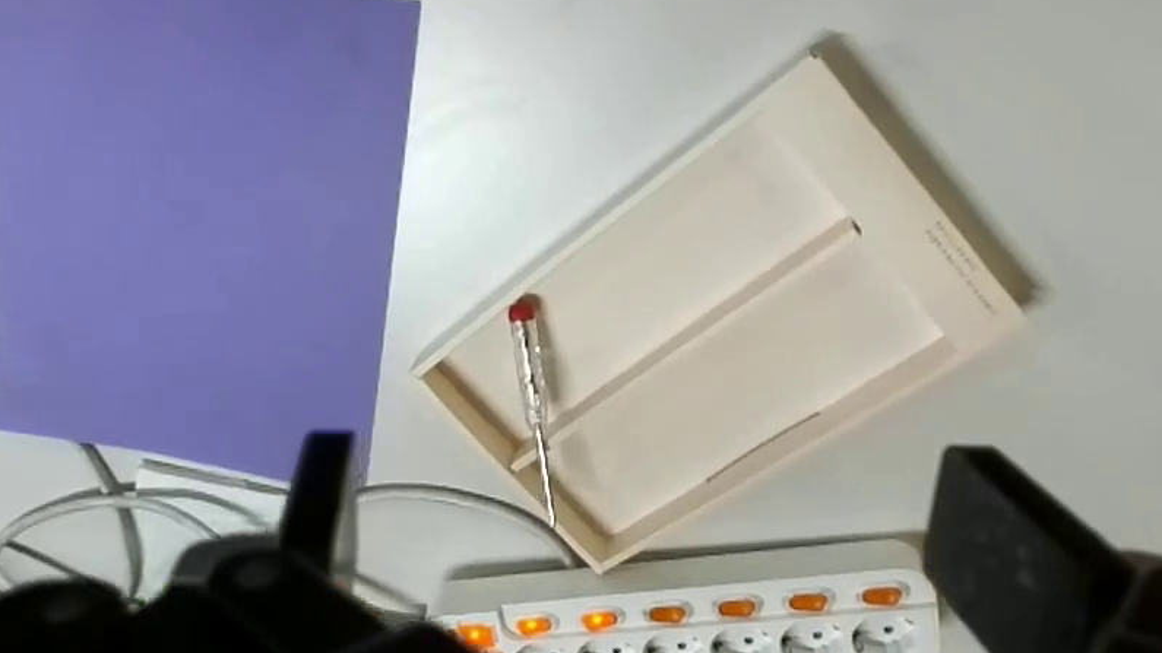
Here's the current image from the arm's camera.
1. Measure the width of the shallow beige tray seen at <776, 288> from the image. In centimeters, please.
About 18.5cm.
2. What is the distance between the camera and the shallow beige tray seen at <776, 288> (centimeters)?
About 59.7cm.
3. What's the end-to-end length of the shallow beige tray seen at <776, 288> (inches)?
About 11.2in.
